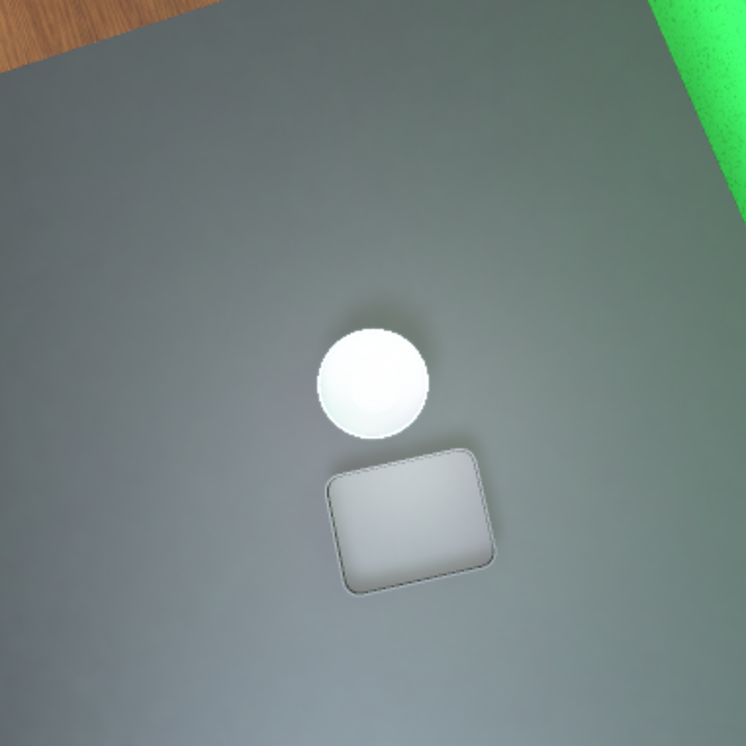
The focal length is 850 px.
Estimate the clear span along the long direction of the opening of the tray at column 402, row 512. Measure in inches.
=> 5.3 inches
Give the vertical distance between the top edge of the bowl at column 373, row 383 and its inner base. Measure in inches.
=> 1.2 inches
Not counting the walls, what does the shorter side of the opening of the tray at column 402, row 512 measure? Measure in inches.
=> 4.1 inches
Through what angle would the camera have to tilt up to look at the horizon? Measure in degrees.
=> 81 deg
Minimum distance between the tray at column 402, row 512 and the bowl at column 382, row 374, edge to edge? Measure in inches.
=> 1.0 inches
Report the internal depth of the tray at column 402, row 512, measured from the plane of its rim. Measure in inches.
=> 0.6 inches
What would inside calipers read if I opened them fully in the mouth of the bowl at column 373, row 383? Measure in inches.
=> 3.7 inches
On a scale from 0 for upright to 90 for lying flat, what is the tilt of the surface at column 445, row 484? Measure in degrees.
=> 90 deg
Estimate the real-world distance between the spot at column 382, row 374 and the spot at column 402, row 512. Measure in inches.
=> 5.0 inches
